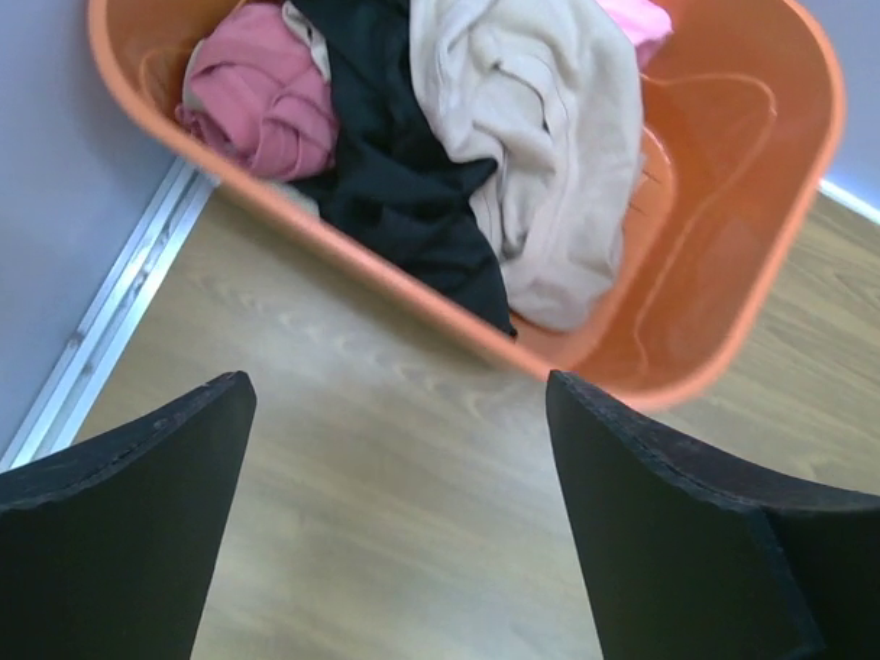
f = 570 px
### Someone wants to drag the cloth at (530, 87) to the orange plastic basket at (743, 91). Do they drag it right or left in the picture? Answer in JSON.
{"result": "right"}

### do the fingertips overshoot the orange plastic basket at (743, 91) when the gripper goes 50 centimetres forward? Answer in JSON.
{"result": true}

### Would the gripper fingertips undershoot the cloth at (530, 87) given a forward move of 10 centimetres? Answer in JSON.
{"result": true}

